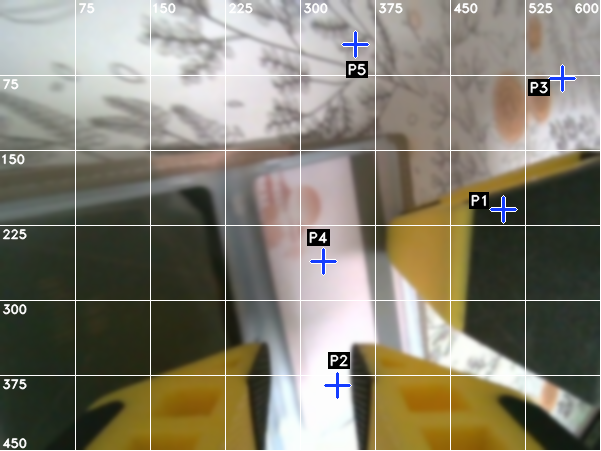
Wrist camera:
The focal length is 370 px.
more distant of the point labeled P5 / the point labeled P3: the point labeled P3
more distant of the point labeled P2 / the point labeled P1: the point labeled P2
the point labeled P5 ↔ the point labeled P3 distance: 197 millimeters
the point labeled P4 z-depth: 117 millimeters
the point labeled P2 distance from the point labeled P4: 46 millimeters
